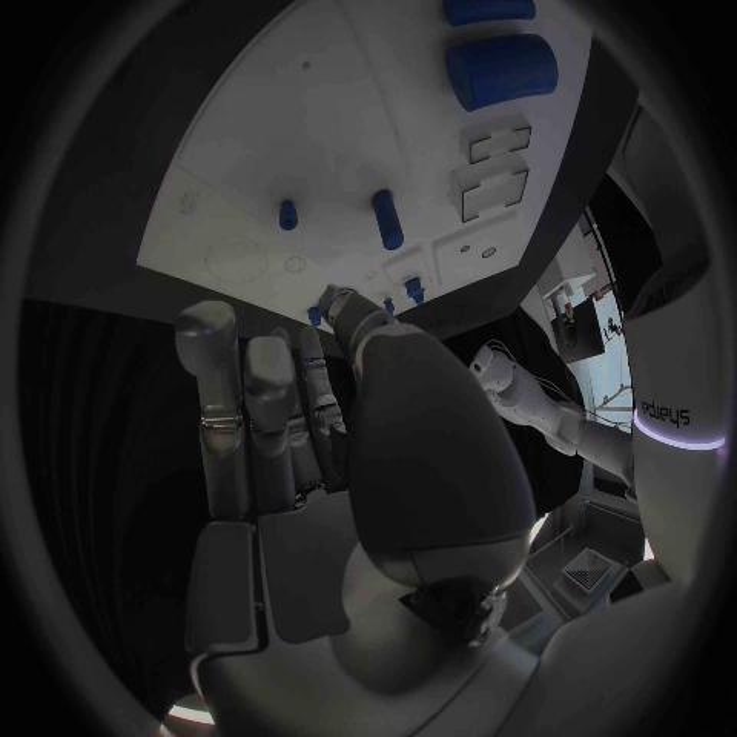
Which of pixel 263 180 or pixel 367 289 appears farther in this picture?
pixel 367 289

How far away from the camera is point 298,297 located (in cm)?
26.4

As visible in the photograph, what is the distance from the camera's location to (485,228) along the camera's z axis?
0.665 ft

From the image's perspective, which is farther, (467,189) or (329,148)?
(467,189)

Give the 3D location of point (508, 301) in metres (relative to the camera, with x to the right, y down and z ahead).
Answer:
(0.433, -0.158, 0.517)

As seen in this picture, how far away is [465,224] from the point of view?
20.3 centimetres

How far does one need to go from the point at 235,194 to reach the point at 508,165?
8.22 inches

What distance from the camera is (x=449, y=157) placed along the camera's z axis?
12.6 centimetres

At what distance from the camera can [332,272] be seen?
23.6 cm

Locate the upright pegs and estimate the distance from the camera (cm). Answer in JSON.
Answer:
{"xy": [381, 220], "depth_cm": 13.8}

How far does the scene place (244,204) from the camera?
0.112 metres

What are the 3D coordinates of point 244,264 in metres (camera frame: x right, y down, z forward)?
(-0.120, -0.084, 0.180)

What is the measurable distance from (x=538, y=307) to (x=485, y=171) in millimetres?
1708

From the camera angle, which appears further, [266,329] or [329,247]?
[266,329]

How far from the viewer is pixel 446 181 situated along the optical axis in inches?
5.86

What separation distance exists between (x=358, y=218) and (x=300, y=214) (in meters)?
0.049

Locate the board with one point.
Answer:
[261, 138]

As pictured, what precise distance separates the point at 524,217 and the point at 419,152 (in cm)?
18.0

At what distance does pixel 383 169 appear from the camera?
0.120 metres
